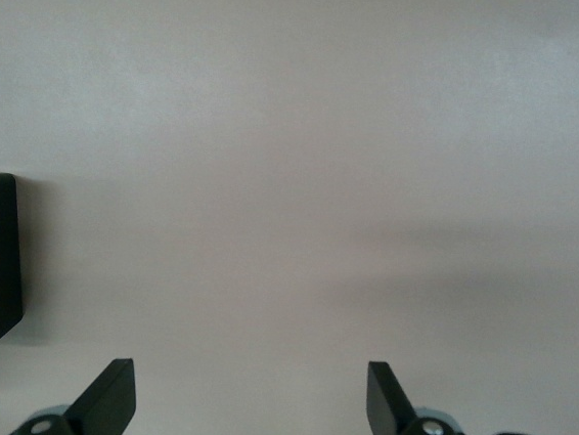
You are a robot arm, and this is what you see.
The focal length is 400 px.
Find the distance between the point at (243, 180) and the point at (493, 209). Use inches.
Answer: Approximately 13.5 inches
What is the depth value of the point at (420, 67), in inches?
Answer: Approximately 20.2 inches
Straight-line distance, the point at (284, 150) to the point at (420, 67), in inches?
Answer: Approximately 8.0 inches
